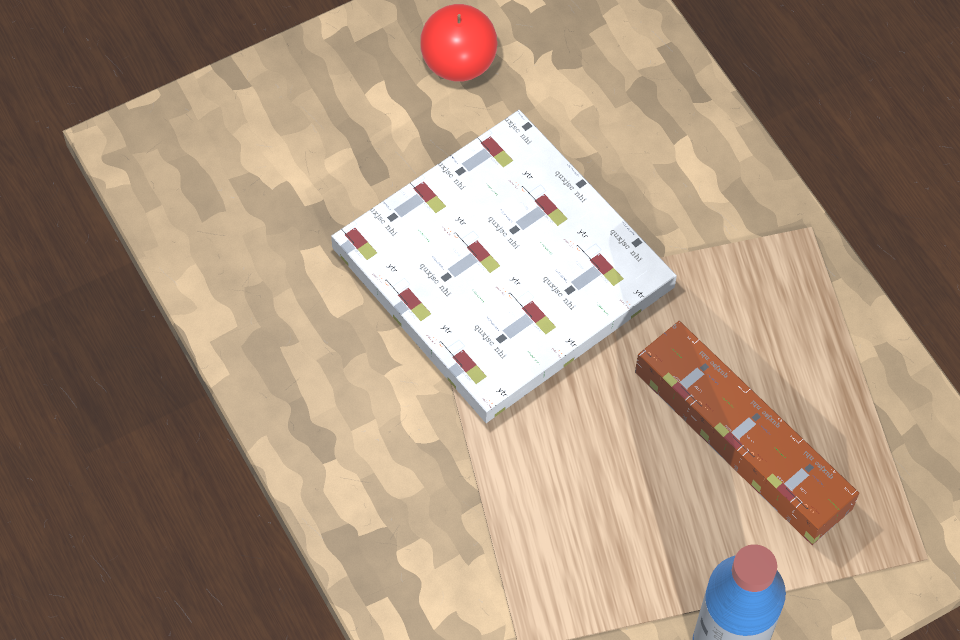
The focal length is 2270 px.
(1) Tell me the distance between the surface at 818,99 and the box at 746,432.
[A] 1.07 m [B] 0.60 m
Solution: [A] 1.07 m
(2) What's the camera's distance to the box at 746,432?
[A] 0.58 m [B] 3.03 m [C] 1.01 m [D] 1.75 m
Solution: [D] 1.75 m
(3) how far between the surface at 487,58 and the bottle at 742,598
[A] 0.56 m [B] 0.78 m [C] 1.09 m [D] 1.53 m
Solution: [A] 0.56 m
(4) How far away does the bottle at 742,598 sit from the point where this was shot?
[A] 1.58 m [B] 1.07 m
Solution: [A] 1.58 m
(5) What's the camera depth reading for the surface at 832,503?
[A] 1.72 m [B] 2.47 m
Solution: [A] 1.72 m
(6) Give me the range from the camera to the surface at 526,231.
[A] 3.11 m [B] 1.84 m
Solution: [B] 1.84 m
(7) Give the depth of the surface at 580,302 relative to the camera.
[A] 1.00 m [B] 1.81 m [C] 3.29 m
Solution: [B] 1.81 m
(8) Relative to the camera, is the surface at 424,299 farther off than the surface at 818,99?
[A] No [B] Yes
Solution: [A] No
